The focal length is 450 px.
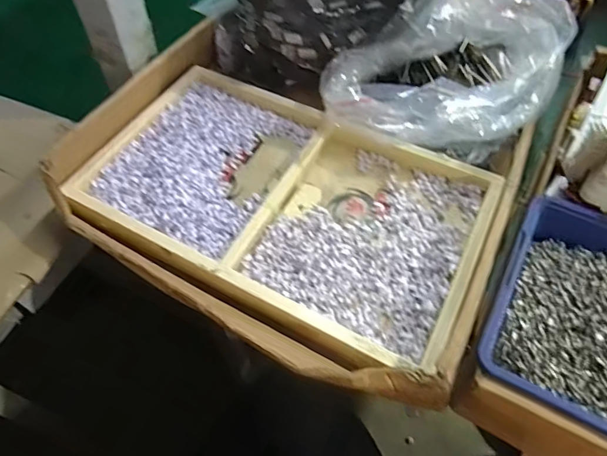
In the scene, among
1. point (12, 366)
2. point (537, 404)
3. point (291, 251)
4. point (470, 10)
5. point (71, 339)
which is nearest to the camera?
point (537, 404)

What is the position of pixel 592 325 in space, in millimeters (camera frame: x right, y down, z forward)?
(187, 63, 298)

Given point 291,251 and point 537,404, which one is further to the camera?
point 291,251

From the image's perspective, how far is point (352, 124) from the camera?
15.79 inches

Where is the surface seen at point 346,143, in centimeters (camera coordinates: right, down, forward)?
(4.0, -7.9, 41.3)

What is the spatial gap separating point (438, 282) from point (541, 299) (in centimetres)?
6.9

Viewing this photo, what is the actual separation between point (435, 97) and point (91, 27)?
30.5cm

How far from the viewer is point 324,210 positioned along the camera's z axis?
385 millimetres

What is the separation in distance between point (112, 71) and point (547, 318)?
41.9 centimetres

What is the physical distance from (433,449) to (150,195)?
2.847ft

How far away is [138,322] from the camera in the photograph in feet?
2.103

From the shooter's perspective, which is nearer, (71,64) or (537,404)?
(537,404)

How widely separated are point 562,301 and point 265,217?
8.53 inches

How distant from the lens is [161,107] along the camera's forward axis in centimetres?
43.1

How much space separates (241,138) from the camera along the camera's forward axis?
1.393 feet

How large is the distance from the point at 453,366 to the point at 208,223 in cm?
21.0

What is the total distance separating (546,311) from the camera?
0.297 m

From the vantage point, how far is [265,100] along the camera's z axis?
44.2 cm

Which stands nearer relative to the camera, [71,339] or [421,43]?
[421,43]

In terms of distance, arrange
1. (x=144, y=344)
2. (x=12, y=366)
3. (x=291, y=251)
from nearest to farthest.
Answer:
(x=291, y=251), (x=12, y=366), (x=144, y=344)

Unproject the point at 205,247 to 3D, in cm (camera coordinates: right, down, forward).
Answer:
(-7.8, 1.5, 35.4)

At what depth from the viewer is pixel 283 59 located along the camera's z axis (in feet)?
1.463

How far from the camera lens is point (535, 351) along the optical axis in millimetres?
284
